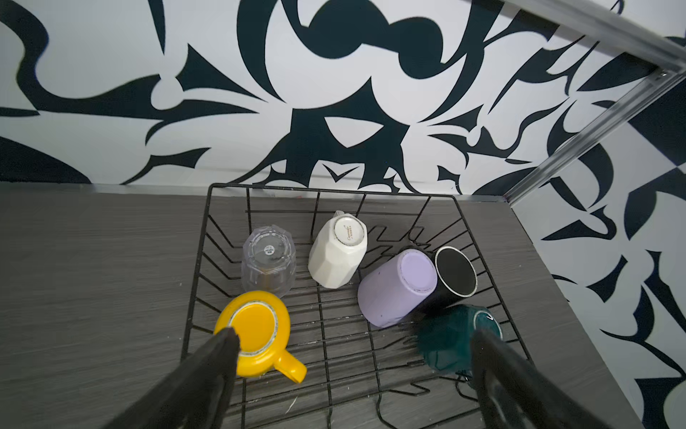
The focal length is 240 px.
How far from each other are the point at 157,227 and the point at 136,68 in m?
0.22

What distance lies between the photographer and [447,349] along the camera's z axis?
0.34 metres

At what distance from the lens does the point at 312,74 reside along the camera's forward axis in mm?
355

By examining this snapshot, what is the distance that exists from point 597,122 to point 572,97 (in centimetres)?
15.3

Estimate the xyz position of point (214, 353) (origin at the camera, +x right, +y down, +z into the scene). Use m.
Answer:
(-0.043, 0.044, 0.083)

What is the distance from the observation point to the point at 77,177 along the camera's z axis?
39.9 centimetres

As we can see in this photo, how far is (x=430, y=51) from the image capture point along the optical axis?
14.55 inches

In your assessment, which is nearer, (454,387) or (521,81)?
(454,387)

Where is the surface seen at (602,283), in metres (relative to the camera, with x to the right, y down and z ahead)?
(0.661, 0.165, 0.596)

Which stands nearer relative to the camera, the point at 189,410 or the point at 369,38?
the point at 189,410

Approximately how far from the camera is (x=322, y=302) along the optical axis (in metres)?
0.40

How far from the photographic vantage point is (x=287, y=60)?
0.33m

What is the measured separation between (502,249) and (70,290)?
0.85 m

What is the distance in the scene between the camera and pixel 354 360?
1.266ft

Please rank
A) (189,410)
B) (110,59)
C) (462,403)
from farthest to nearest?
(462,403), (110,59), (189,410)

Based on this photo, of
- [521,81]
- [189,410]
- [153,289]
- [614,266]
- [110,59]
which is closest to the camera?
[189,410]

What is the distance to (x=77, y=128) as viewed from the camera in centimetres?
34.0

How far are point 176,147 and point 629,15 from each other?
0.77m

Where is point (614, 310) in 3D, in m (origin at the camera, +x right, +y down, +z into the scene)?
(0.667, 0.222, 0.576)

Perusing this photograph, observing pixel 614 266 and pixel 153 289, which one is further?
pixel 614 266

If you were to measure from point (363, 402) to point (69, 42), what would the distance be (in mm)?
560

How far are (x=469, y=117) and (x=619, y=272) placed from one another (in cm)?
52.5

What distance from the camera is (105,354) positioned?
1.012 feet
